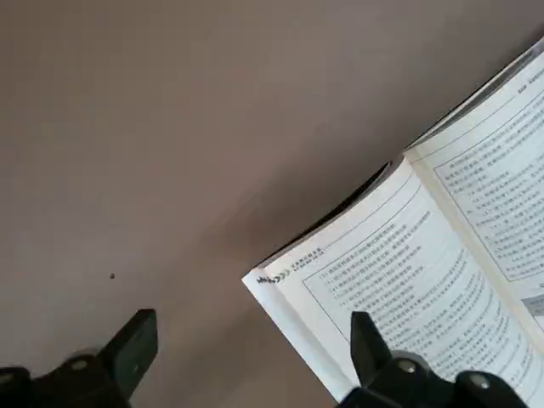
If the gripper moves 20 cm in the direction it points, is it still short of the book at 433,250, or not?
no
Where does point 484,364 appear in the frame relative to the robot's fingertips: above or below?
below
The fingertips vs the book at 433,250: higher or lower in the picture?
lower
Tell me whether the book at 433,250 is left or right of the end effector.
right
